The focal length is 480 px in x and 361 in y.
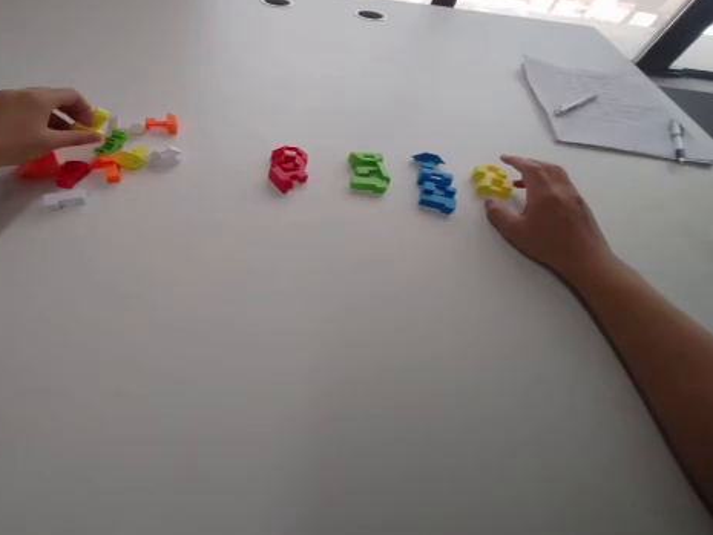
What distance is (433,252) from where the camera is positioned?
0.461 metres

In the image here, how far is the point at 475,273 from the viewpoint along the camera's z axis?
1.492 ft

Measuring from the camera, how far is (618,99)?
2.583 feet

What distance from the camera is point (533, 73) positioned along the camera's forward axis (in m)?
0.791

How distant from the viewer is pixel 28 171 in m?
0.411

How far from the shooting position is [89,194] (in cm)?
42.0

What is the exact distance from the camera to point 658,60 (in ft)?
5.604

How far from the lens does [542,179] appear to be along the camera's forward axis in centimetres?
48.6

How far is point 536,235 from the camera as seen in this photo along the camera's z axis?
47.9cm
